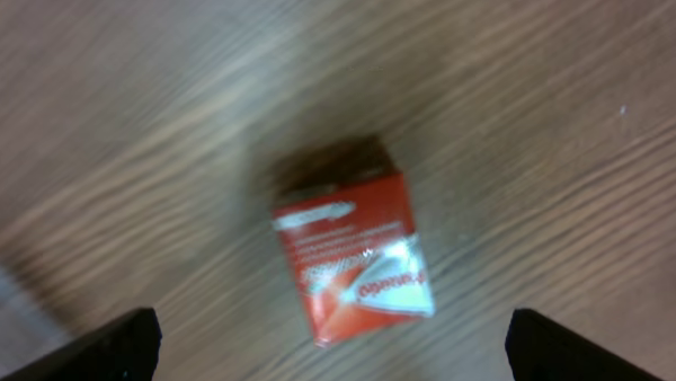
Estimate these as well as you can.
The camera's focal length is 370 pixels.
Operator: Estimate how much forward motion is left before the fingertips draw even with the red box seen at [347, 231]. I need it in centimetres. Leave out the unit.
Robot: 9.3
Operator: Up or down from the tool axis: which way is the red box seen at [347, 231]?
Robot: down
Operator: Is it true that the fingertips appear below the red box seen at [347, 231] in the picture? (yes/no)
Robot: Yes.
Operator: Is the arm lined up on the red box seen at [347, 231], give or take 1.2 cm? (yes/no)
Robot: No.
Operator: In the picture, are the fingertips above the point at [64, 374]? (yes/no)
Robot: Yes.
